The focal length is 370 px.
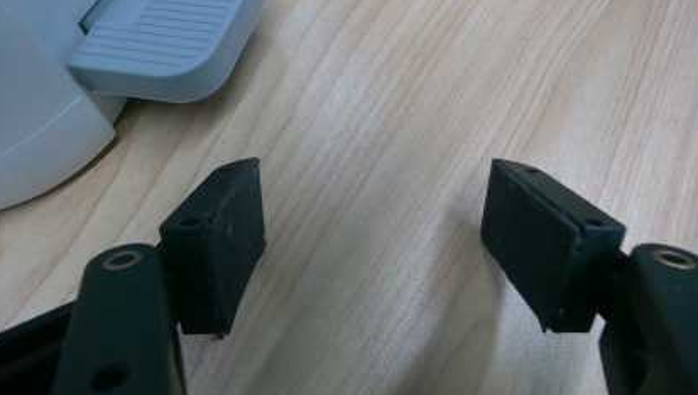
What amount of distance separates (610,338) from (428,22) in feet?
0.412

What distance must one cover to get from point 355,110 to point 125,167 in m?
0.076

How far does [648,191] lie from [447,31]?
0.291ft

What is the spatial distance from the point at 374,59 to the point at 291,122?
0.041 metres

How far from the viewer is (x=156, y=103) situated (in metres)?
0.125

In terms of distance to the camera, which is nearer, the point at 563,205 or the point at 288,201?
the point at 563,205

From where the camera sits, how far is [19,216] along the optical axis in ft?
0.350

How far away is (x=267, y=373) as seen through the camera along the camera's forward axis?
9.0cm

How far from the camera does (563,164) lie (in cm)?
11.7

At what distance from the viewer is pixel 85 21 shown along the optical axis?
10.0 centimetres

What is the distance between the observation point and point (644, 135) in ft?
0.401

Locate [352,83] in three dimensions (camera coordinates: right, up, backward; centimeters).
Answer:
(0.1, 4.1, -13.0)

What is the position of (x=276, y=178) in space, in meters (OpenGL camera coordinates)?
(-0.022, 0.006, -0.114)

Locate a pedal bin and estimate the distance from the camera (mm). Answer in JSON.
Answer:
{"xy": [34, 122], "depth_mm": 90}

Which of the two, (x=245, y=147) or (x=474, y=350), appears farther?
(x=245, y=147)

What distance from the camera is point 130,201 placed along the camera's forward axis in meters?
0.110

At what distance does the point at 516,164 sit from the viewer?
8.7cm
